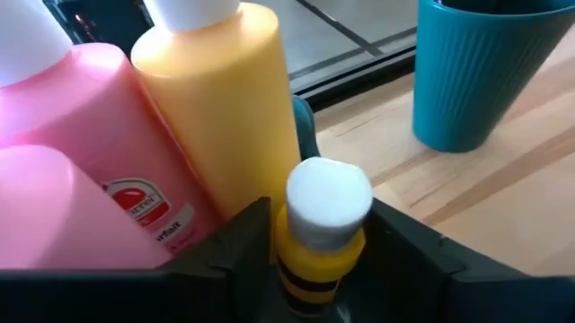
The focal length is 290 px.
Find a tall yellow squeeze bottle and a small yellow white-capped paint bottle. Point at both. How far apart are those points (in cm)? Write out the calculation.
Tall yellow squeeze bottle: pixel (228, 107), depth ≈ 8.7 cm
Small yellow white-capped paint bottle: pixel (321, 235), depth ≈ 8.1 cm
Offset across the image ≈ 4.6 cm
Depth offset = 8.7 − 8.1 = 0.6 cm
Straight-line distance = √(offset across the image² + depth offset²) = √(4.6² + 0.6²) = 4.6 cm
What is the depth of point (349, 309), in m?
0.15
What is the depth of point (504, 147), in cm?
21.5
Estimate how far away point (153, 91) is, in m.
0.09
